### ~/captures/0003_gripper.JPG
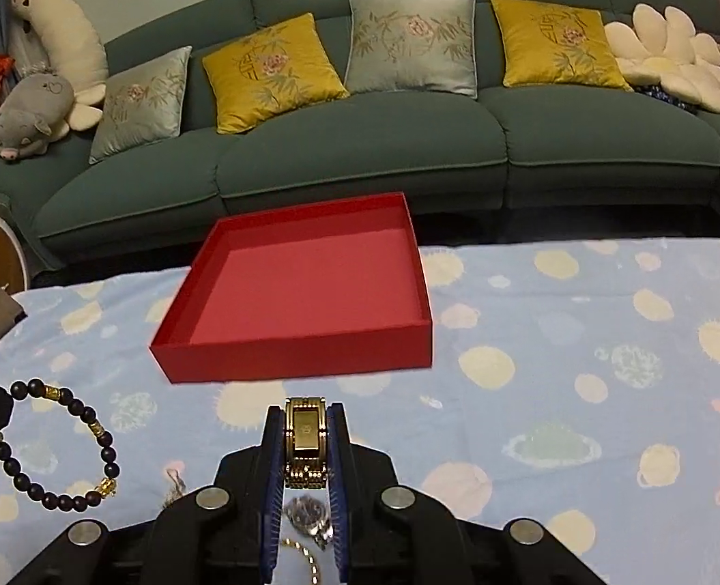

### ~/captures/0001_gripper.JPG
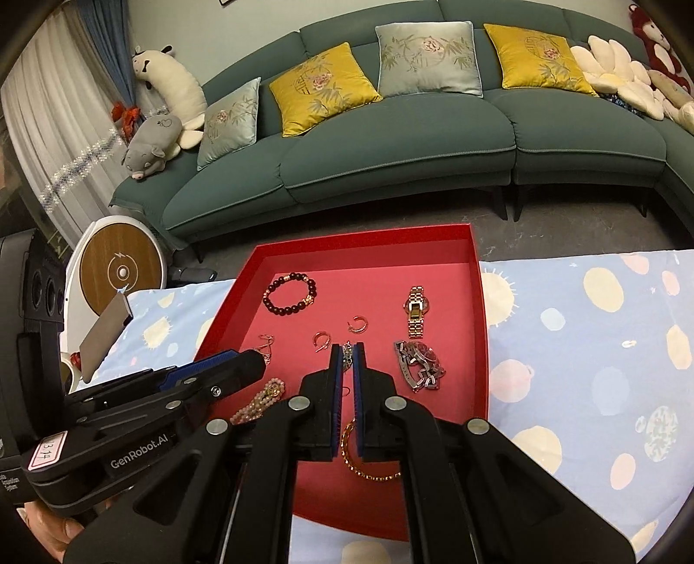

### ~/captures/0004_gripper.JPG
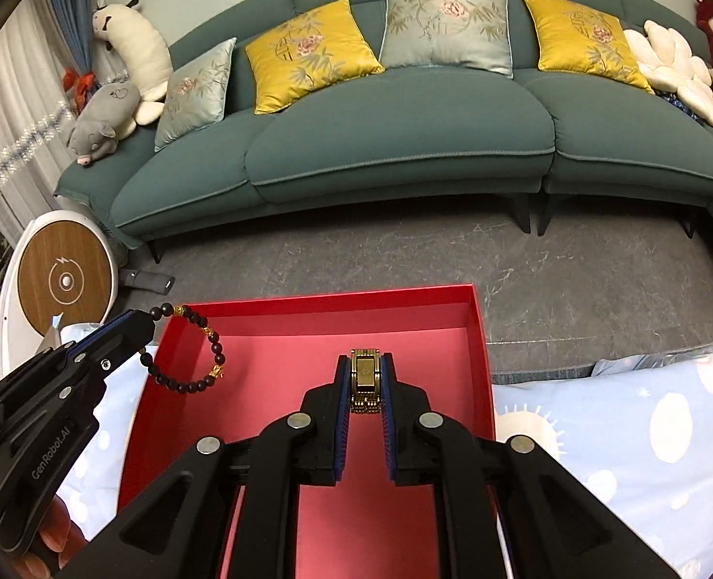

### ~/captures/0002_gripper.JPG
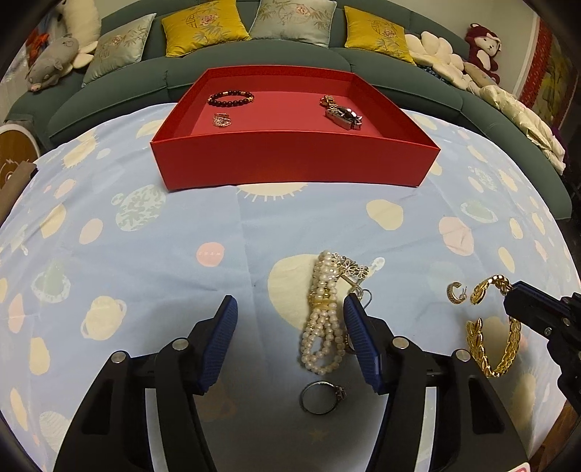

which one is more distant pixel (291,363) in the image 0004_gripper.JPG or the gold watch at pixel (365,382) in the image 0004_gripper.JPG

pixel (291,363) in the image 0004_gripper.JPG

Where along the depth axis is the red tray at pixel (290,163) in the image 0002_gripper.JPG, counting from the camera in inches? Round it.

6

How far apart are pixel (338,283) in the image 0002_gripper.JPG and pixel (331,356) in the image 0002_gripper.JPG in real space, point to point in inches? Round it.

2

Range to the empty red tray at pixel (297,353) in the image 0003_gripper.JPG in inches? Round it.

13

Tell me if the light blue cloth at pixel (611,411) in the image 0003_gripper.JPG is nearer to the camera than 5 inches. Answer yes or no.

no

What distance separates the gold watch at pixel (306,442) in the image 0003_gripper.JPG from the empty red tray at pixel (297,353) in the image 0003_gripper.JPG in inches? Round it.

9

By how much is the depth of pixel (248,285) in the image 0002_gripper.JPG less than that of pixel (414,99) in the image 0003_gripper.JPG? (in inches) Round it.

37

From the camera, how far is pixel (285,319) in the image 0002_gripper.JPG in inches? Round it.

5

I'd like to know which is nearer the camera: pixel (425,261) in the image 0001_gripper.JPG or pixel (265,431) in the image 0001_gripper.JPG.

pixel (265,431) in the image 0001_gripper.JPG

